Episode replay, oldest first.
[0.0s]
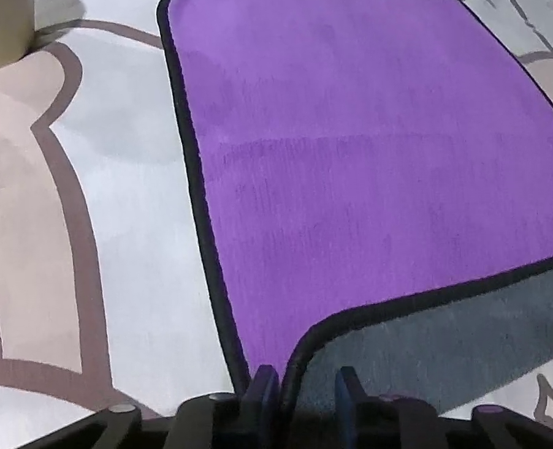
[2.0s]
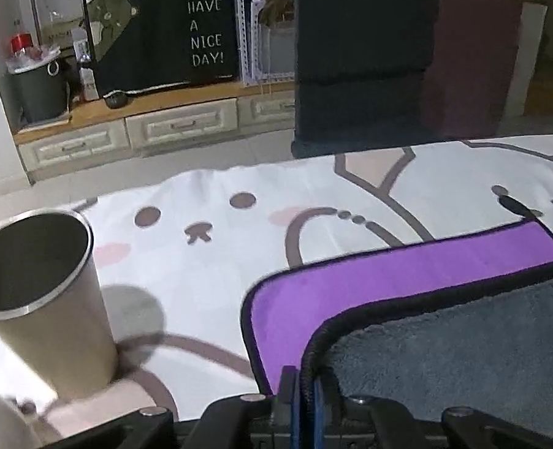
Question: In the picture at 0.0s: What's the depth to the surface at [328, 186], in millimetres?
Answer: Around 224 mm.

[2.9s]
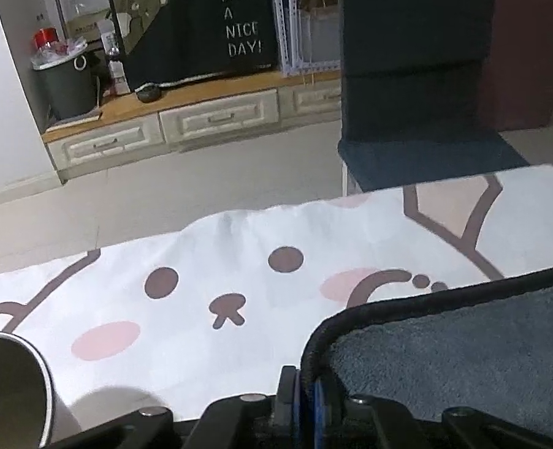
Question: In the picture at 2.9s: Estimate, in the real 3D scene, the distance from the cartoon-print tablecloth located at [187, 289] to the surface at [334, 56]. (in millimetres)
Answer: About 1661 mm, straight-line.

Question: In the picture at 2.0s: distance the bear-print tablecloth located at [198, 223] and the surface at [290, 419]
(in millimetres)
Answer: 313 mm

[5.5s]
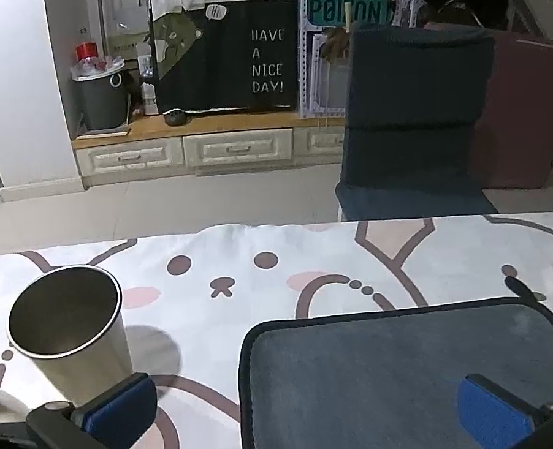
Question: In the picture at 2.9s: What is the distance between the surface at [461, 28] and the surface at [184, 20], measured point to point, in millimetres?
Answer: 1137 mm

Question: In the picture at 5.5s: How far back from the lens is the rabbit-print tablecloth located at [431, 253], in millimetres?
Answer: 472 mm, roughly.

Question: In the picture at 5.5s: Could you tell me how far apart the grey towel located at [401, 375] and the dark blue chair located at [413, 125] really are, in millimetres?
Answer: I'd say 886 mm.

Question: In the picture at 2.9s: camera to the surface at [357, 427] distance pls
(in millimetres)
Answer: I'd estimate 95 mm.

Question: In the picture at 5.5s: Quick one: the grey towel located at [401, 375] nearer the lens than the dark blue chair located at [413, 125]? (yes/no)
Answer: Yes

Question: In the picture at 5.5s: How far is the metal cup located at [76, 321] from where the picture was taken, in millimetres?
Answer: Roughly 320 mm.

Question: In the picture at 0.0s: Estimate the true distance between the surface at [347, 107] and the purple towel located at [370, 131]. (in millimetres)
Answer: Looks like 22 mm.

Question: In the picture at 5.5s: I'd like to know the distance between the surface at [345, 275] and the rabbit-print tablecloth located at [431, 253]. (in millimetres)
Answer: 104 mm or so.

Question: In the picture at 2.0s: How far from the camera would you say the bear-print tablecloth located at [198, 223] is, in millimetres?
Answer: I'd estimate 400 mm.

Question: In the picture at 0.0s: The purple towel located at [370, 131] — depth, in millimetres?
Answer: 253 mm from the camera.

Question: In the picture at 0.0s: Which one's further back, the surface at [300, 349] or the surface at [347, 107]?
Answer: I'd go with the surface at [347, 107].

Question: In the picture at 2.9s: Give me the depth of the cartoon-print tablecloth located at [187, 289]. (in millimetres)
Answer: Maybe 307 mm.

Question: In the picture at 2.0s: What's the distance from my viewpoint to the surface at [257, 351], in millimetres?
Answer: About 290 mm.

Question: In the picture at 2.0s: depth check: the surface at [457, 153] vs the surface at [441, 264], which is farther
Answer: The surface at [457, 153], by depth.

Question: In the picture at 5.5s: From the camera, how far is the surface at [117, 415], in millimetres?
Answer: 113 mm, roughly.

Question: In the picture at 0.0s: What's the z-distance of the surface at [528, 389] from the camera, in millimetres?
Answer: That's 183 mm.

